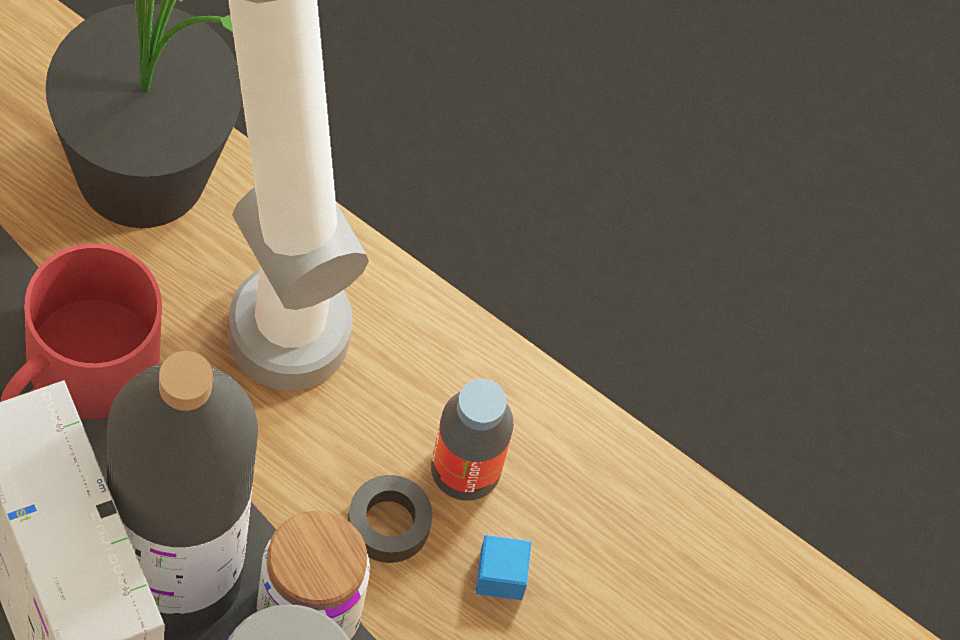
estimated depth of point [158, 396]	6.9 feet
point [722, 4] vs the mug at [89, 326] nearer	the mug at [89, 326]
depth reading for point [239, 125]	11.3 feet
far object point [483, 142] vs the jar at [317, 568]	point [483, 142]
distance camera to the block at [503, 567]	7.7 feet
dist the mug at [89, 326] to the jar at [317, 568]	0.9 feet
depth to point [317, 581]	7.4 feet
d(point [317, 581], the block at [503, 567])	0.5 feet
